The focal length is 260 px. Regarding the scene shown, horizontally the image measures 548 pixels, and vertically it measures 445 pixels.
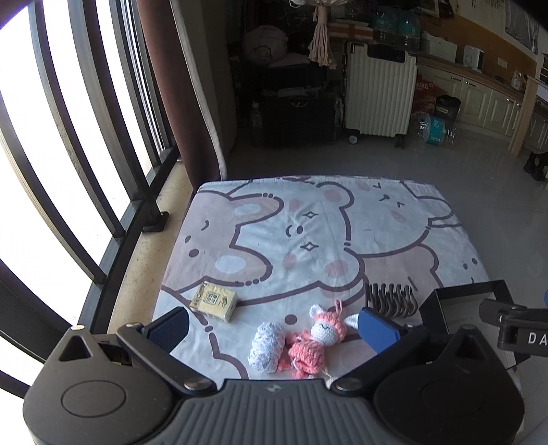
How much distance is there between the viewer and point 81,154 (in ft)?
1.193

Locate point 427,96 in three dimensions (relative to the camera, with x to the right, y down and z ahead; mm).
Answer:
(978, -974, 1182)

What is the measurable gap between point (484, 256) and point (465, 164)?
73.1 centimetres

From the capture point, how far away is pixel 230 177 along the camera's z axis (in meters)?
1.033

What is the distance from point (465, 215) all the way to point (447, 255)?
21.20 inches

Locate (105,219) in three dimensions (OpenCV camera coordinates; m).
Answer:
(-0.373, -0.067, 0.480)

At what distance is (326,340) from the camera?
0.363 meters

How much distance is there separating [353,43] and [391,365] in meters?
1.254

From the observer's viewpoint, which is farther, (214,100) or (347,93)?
(347,93)

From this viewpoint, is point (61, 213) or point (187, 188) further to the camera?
point (187, 188)

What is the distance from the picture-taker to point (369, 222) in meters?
0.573

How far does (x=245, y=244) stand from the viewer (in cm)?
55.4

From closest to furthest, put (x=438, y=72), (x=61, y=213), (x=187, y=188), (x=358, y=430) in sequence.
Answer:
(x=358, y=430) → (x=61, y=213) → (x=187, y=188) → (x=438, y=72)

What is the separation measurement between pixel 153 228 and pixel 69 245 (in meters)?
0.346

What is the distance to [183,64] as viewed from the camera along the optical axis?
45.8 cm

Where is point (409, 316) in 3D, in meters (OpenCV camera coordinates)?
(0.231, 0.112, 0.379)

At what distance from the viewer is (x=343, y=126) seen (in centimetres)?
118.4

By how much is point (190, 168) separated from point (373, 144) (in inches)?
38.57

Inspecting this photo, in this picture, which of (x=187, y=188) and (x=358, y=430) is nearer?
(x=358, y=430)

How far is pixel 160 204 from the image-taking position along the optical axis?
78.1 cm

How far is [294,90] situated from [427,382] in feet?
4.080

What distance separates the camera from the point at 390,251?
1.681 ft

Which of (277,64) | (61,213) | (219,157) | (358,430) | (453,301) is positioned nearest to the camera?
(358,430)
